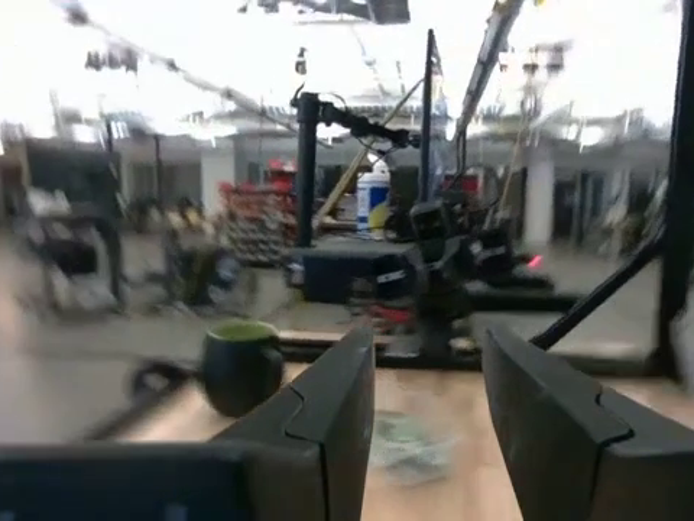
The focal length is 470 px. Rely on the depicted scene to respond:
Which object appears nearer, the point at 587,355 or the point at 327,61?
the point at 587,355

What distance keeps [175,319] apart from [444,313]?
362.6 cm

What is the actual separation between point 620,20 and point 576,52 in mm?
427

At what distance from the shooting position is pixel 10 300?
4.508 meters

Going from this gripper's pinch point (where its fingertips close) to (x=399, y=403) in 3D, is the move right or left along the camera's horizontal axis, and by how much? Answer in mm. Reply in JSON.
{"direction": "right", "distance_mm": 55}

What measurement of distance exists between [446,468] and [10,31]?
5.066 m

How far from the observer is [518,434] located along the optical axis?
3.23 inches

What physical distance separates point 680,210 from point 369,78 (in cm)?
440.5

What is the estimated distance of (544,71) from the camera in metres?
4.084

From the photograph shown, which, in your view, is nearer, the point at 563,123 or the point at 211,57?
the point at 563,123

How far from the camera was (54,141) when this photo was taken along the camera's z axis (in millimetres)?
4338

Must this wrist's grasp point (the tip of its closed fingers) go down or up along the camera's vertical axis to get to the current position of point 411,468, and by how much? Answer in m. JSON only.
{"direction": "down", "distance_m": 0.207}

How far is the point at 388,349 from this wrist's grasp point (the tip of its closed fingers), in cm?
73.4

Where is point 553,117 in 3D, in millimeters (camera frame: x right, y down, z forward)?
(1888, -1304, 4129)

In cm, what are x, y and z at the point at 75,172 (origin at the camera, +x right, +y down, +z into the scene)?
(-243.0, -78.8, 443.4)

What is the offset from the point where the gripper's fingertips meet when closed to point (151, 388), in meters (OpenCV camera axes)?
(-0.309, 0.171, 0.612)

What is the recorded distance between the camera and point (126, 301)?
4700mm

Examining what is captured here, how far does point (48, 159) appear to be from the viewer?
4.345m

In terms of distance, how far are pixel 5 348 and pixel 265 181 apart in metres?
2.514

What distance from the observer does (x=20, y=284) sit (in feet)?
14.755

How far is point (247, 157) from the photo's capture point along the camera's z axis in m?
4.791

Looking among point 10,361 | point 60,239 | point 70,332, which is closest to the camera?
point 10,361

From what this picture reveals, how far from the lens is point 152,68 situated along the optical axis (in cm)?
446.7

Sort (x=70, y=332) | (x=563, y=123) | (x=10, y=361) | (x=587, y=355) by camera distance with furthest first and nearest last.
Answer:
(x=563, y=123) → (x=70, y=332) → (x=10, y=361) → (x=587, y=355)

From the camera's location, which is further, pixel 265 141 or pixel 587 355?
pixel 265 141

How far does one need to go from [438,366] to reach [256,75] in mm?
4476

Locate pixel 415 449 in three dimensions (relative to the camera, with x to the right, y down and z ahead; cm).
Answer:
(8.1, 22.0, 53.8)
